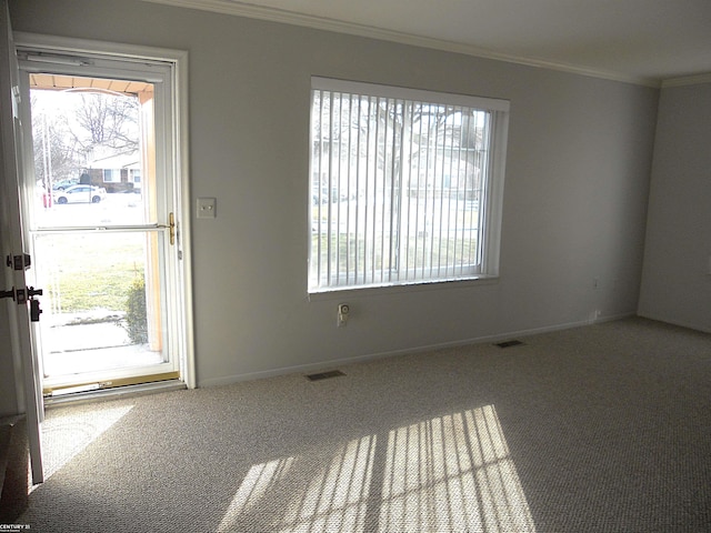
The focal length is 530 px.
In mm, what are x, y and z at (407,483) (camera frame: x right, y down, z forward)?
(239, 1004, 2465)

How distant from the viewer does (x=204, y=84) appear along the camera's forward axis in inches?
128

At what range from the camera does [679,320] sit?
17.7 feet

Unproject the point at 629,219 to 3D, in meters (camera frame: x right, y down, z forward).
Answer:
(2.79, -0.48, 5.44)

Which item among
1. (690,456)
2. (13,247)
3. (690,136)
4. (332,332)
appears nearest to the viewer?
(13,247)

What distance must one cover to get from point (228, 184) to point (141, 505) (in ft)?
6.34

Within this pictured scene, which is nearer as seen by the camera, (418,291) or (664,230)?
(418,291)

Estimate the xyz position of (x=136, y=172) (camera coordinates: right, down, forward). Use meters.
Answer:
(-1.36, -0.58, 3.31)

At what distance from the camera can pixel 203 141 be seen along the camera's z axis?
3.30 meters

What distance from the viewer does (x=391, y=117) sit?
396 cm

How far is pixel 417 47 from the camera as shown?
3947mm

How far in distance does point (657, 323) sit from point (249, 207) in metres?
4.36

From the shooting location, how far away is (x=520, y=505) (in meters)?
2.32

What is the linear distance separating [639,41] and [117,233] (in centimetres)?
382

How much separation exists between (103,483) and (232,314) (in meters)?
1.38

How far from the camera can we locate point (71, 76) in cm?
304

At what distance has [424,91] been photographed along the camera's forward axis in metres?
4.02

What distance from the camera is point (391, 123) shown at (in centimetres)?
397

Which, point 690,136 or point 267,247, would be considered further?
point 690,136

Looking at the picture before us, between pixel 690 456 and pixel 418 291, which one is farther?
pixel 418 291

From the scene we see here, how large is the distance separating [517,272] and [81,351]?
3.49 meters

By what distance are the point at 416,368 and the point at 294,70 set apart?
2.27 meters

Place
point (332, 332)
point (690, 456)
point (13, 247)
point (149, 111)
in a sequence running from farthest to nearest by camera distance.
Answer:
point (332, 332) > point (149, 111) > point (690, 456) > point (13, 247)
